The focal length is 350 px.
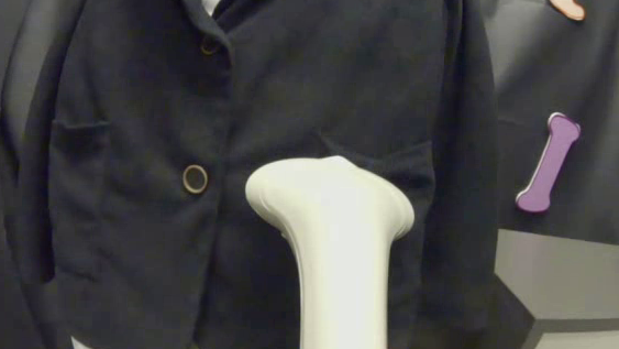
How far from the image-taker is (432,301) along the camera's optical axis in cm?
29.0

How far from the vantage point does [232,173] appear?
262 mm

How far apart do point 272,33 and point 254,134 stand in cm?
9.8

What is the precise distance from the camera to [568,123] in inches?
29.50

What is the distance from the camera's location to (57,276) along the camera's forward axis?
256 mm

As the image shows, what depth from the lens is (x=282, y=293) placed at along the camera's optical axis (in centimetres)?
26.0

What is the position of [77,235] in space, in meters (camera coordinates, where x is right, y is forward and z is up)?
(-0.206, 0.258, -0.051)

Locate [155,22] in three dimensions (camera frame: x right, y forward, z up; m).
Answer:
(-0.137, 0.262, 0.156)

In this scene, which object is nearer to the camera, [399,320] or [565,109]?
[399,320]

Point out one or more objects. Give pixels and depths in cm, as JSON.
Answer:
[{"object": "grey cabinet", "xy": [601, 337], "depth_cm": 21.1}, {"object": "dark jacket", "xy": [273, 127], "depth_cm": 26.3}, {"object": "round button", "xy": [195, 178], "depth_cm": 25.7}, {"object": "white garment steamer", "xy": [340, 302], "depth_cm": 12.0}]

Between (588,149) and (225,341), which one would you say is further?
(588,149)

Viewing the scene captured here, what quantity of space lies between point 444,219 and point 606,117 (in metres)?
0.88

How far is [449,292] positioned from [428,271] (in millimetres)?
30

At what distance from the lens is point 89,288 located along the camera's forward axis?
0.25 metres

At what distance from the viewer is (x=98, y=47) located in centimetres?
26.9

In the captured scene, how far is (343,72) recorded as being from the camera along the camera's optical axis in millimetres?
269

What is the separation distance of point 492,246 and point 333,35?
24.8 cm

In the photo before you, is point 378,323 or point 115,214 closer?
point 378,323
